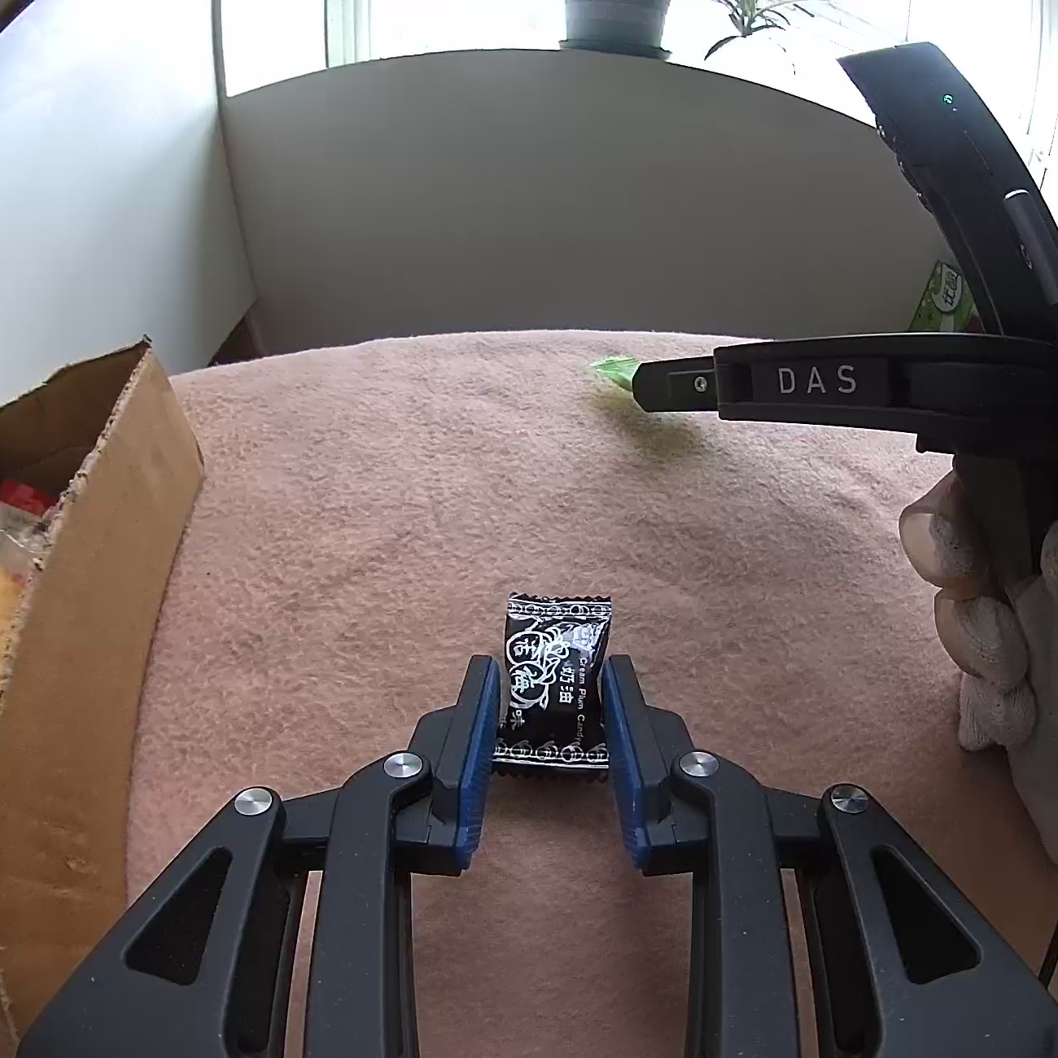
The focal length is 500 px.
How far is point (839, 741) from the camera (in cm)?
12.4
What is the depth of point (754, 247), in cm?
60.3
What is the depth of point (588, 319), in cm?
69.0
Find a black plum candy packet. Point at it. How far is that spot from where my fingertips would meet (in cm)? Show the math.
Where the fingertips would meet: at (550, 671), depth ≈ 13.1 cm
Black plum candy packet: at (553, 718), depth ≈ 10.9 cm
Forward = object depth - fingertip depth = 10.9 - 13.1 = -2.2 cm
Right of the fingertips ≈ 0.1 cm
Down from the fingertips ≈ 0.5 cm
Distance = √(forward² + right² + down²) = √((-2.2)² + 0.1² + 0.5²) = 2.3 cm
